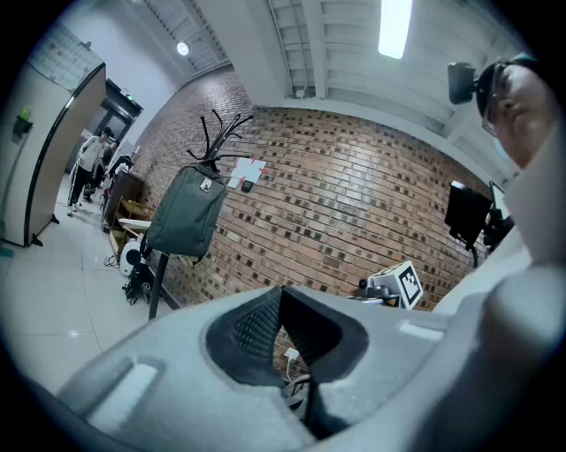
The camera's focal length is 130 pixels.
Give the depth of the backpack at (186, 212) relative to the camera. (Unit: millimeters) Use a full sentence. The backpack at (186, 212) sits 506 millimeters from the camera.
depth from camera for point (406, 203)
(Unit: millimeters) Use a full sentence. Along the camera's viewing axis, point (406, 203) is 776 millimeters out.
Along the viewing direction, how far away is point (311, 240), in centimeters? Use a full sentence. Point (311, 240) appears at a camera distance of 88.2 centimeters.
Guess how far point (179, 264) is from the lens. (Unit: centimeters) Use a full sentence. The z-distance from the camera to point (179, 264) is 109.9 centimeters.
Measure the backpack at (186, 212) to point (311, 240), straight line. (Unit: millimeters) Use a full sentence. Point (311, 240) lies at a distance from the backpack at (186, 212) of about 738 millimeters.
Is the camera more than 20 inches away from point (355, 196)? yes
